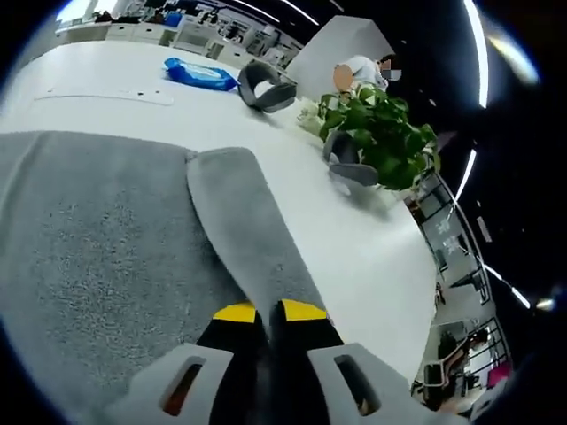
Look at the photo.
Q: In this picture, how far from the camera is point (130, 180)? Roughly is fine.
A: 0.12 meters.
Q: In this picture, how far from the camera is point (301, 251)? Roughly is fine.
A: 0.20 meters.
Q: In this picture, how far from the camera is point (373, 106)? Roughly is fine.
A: 0.39 meters.
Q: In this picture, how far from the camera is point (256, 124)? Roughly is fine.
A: 0.33 meters.
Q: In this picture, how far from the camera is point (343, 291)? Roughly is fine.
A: 0.20 meters.
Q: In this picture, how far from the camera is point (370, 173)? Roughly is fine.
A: 0.34 meters.
